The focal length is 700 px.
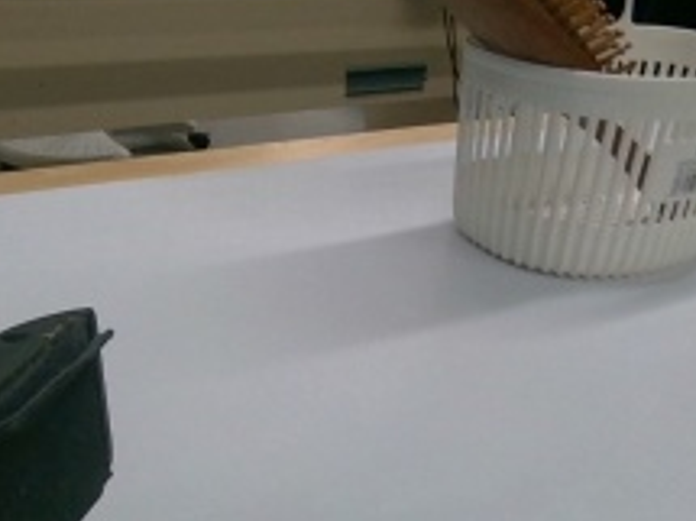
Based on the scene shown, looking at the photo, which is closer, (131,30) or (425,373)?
(425,373)

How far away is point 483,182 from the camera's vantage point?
0.349 meters

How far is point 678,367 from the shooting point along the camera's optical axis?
282 mm

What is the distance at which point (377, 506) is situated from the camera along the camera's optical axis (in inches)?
8.26

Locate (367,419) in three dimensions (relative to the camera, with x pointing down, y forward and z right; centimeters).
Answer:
(5.6, 24.5, 0.7)

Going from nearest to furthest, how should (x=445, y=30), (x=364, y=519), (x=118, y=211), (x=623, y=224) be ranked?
(x=364, y=519)
(x=623, y=224)
(x=118, y=211)
(x=445, y=30)

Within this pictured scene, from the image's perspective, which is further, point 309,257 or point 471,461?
point 309,257

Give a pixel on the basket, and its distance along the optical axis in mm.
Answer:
(606, 160), 310 mm

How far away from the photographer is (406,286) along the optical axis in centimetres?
33.2

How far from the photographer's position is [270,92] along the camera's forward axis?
1.552 meters

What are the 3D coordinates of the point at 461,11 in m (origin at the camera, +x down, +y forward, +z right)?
(-0.108, 0.307, 0.049)

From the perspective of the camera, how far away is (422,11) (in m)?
1.608

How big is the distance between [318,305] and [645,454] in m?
0.146

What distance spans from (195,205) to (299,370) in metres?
0.169

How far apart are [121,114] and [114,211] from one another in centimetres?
112.7

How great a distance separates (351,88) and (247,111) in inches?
9.88

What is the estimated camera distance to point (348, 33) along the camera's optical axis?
1.561 metres

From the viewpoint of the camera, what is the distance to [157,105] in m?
1.459
